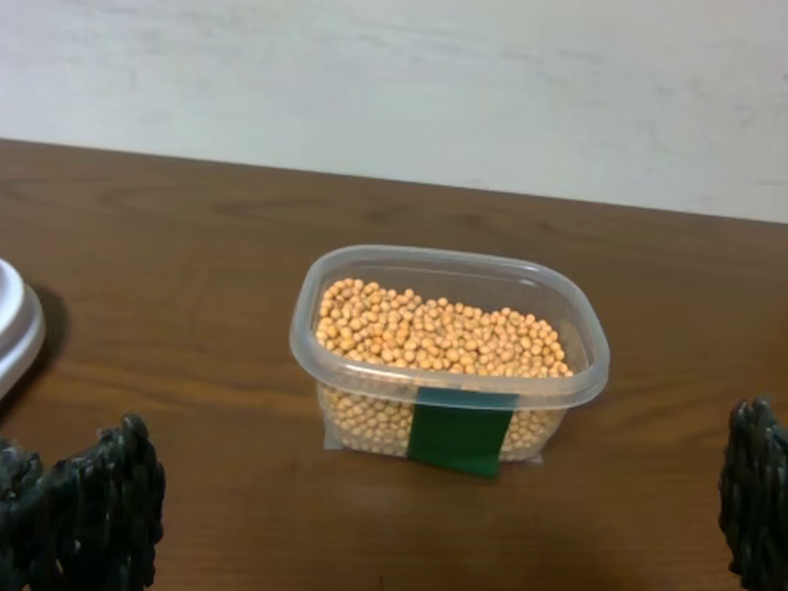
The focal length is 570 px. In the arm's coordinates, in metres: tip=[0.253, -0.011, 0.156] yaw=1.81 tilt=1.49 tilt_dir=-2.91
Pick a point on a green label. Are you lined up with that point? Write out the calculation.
Green label: pixel (462, 434)
Going straight down, the gripper lands: below the image
Error right in the image ≈ 0.029 m
Error up in the image ≈ 0.136 m
Image right, in the arm's axes = (cos(yaw), sin(yaw)) = (cos(1.81), sin(1.81)) = (-0.237, 0.972)
Image up, in the arm's axes = (-sin(yaw), cos(yaw)) = (-0.972, -0.237)
Move = error right · image right + error up · image up = 0.029 · (-0.237, 0.972) + 0.136 · (-0.972, -0.237) = (-0.139, -0.004) m
New position = tip + move = (0.253, -0.011) + (-0.139, -0.004) = (0.114, -0.015) m
Length of the move = √((-0.139)² + (-0.004)²) = 0.139 m
Lined up (within 0.02 m)? 0.139 ≥ 0.02, so no
